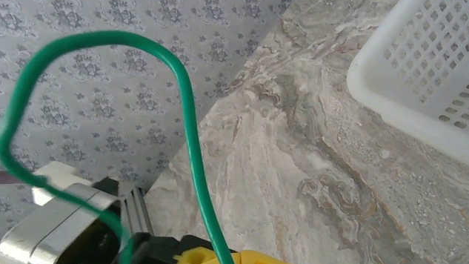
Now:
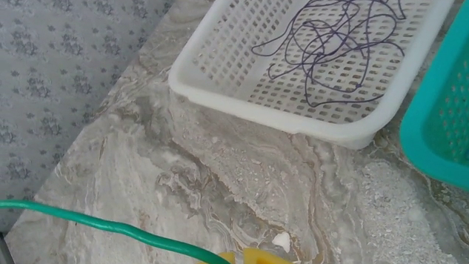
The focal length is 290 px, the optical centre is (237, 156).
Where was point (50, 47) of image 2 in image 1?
[193, 13]
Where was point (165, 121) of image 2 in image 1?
[314, 112]
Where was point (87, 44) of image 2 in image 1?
[228, 7]
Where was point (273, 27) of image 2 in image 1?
out of view
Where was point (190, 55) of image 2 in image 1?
[382, 46]
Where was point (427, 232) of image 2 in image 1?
out of view
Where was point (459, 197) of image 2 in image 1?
out of view
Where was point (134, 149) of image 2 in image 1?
[273, 139]
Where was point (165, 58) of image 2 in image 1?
[317, 27]
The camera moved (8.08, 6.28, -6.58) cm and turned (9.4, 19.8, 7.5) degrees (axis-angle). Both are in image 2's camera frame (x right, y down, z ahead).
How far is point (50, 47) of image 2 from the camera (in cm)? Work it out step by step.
Same point in image 1: (193, 13)
Lens distortion: small
Without the rotation = (193, 13) rotated by (-9.4, -19.8, -7.5) degrees = (70, 68)
Parallax in y = 68 − 47 = 21 px
Pixels from centre = 68 − 156 = -88 px
Depth = (focal length × move down − pixels from centre × move ahead) ÷ parallax = (290 × 6.28 − (-88) × (-6.58)) ÷ 21 = (1821.2 − 579.04) ÷ 21 = 1242.16 ÷ 21 = 59.2 cm
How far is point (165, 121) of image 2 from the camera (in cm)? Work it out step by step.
Same point in image 1: (314, 112)
Lens distortion: small
Without the rotation = (314, 112) rotated by (-9.4, -19.8, -7.5) degrees = (209, 158)
Parallax in x = 209 − 165 = 44 px
Pixels from centre = 209 − 237 = -28 px
Depth = (focal length × move right − pixels from centre × move ahead) ÷ parallax = (290 × 8.08 − (-28) × (-6.58)) ÷ 44 = (2343.2 − 184.24) ÷ 44 = 2158.96 ÷ 44 = 49.1 cm
